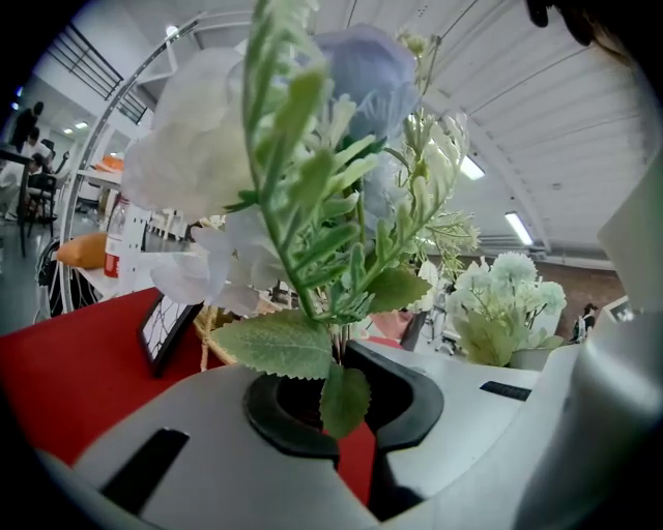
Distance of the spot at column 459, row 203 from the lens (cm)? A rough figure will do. 262 centimetres
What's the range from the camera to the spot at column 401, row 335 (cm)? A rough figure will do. 193 centimetres
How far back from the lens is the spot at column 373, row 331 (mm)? 2490 millimetres
